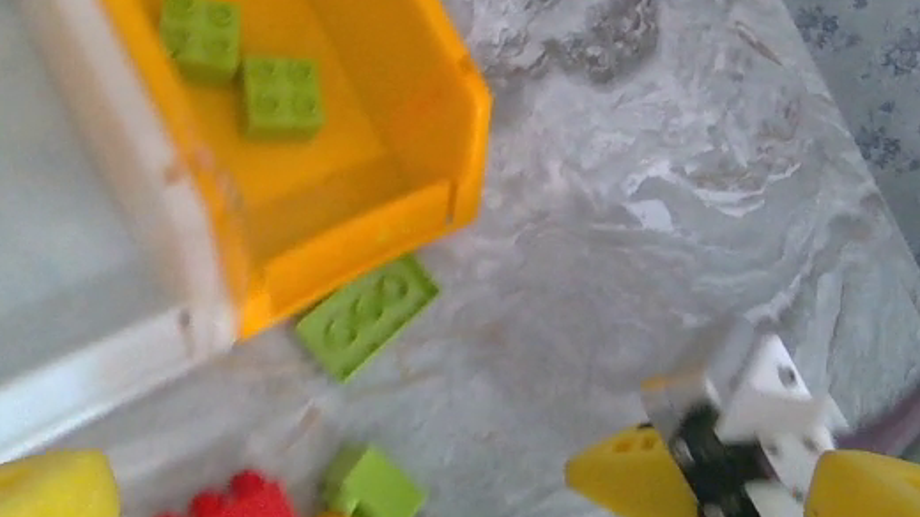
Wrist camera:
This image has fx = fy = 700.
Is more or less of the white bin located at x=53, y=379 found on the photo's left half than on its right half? more
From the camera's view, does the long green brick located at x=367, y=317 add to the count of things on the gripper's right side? no
